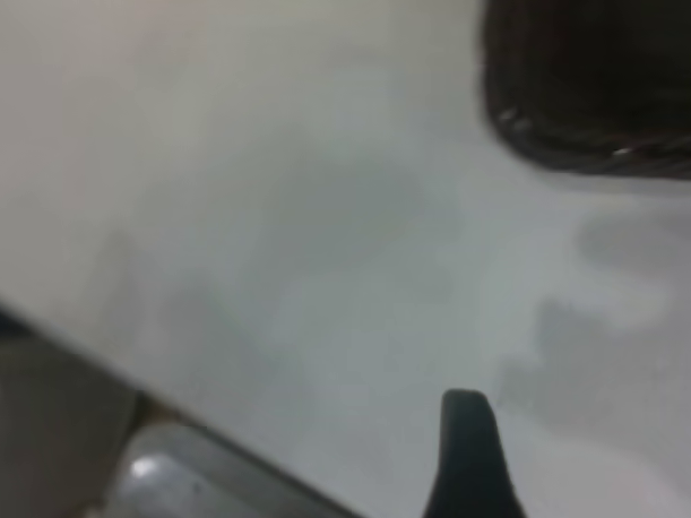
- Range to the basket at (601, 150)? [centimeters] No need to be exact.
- Approximately 22 centimeters.
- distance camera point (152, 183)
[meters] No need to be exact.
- I'd estimate 0.40 meters.
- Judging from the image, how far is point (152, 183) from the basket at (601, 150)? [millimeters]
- About 260 millimeters, straight-line.
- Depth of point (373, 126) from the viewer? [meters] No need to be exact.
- Estimated at 0.35 meters.
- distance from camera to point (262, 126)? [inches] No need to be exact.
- Estimated at 15 inches.
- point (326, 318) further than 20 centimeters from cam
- yes
